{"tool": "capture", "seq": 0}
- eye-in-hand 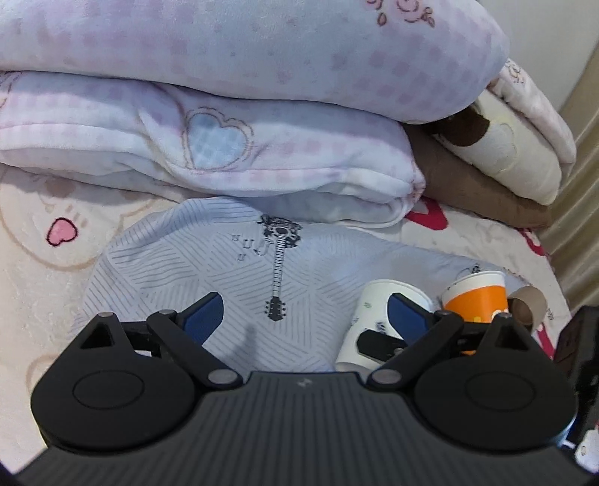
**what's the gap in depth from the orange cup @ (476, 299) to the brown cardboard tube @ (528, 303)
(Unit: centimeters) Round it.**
Approximately 4 cm.

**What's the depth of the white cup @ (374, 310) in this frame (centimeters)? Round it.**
Approximately 21 cm.

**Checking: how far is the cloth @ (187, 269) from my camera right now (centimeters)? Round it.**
Approximately 22 cm.

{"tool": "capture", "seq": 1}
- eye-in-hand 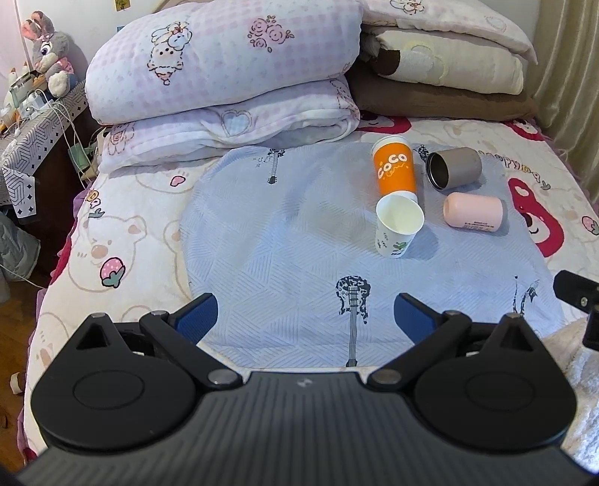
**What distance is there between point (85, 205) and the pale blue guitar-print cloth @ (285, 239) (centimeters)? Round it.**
Approximately 52 cm.

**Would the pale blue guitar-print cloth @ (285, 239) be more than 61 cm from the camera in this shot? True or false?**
False.

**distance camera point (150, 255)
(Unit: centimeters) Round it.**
Approximately 46 cm.

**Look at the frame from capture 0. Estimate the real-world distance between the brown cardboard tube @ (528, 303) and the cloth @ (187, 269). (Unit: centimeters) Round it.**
Approximately 41 cm.

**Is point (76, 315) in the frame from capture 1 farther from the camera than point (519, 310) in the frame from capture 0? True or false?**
True.

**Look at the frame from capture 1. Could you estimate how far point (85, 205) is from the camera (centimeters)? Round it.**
Approximately 54 cm.

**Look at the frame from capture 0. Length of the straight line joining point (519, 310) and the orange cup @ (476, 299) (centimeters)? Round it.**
Approximately 13 cm.

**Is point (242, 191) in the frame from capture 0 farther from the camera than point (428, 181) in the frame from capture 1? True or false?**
False.

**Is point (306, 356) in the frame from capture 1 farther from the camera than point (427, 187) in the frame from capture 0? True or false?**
False.

